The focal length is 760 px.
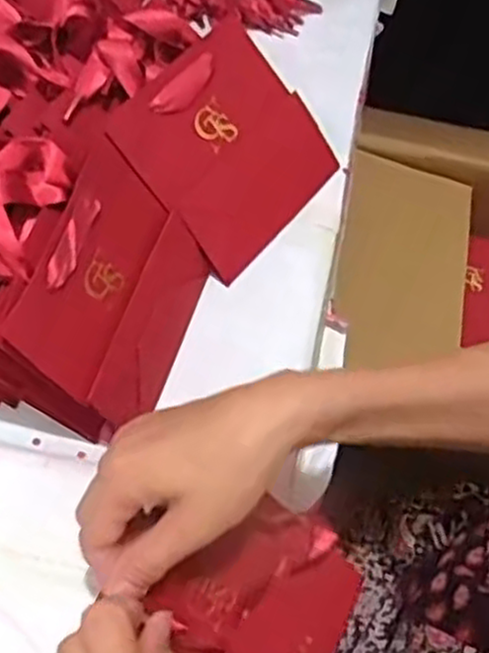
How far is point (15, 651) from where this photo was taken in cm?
41.7

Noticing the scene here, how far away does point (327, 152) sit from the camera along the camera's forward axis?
1.912 feet

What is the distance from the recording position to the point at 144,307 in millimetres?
475

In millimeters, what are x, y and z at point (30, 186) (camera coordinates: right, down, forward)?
(-120, -78, 421)

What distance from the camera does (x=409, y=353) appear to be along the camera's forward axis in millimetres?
993

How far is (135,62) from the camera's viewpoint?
495 millimetres

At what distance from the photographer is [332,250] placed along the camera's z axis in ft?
1.859

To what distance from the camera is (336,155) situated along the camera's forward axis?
588mm

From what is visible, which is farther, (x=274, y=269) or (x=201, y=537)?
(x=274, y=269)

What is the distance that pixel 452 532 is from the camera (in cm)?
55.1

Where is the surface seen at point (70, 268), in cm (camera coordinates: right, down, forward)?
(-9.5, -3.2, 41.3)

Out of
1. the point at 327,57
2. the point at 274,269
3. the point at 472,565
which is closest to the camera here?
the point at 472,565

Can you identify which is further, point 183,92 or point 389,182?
point 389,182

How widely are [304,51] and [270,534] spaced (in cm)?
40.6

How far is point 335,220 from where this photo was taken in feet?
1.889

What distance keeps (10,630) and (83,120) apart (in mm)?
314

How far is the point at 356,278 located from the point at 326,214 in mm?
387

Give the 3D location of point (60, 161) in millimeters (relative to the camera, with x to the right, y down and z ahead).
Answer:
(-101, -91, 416)

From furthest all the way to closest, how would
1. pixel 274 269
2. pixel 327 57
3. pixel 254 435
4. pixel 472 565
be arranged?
pixel 327 57, pixel 274 269, pixel 472 565, pixel 254 435

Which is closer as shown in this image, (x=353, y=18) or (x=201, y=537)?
(x=201, y=537)

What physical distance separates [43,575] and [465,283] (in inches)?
25.89

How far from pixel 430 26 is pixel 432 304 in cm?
39.5

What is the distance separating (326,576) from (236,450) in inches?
6.31
